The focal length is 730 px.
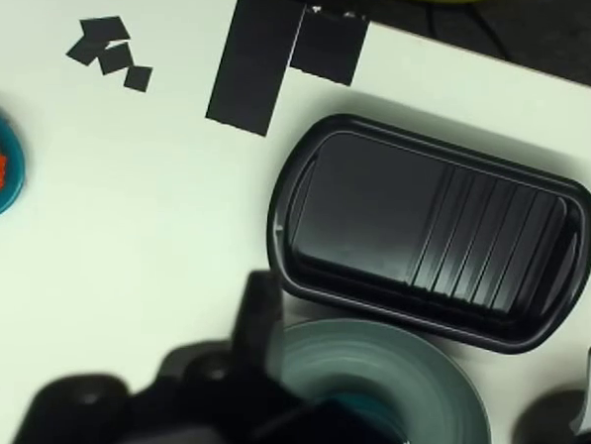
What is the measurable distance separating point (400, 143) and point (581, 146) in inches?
5.81

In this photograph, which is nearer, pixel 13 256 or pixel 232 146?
pixel 232 146

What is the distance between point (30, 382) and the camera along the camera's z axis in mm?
658

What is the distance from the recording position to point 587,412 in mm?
548

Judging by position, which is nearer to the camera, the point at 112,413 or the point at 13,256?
the point at 112,413

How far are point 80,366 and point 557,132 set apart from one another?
1.476 ft

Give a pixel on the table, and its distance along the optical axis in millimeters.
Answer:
(94,270), 621 millimeters

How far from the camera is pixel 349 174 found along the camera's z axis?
0.58 m

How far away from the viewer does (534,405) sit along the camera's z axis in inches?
25.09

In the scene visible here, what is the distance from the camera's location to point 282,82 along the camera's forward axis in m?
0.57

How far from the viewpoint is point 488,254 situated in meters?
0.59

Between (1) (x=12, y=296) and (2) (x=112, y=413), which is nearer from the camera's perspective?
(2) (x=112, y=413)

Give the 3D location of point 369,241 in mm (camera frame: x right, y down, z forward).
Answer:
(62, 16, 597)

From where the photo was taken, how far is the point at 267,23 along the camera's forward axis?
1.814 feet

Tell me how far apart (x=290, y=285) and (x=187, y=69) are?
18.8 centimetres

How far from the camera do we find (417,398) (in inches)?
25.18

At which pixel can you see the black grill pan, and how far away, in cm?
(435, 229), 58.8 cm

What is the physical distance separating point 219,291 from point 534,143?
11.29 inches

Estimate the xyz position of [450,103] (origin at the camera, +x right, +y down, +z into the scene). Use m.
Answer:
(0.122, -0.093, 0.562)
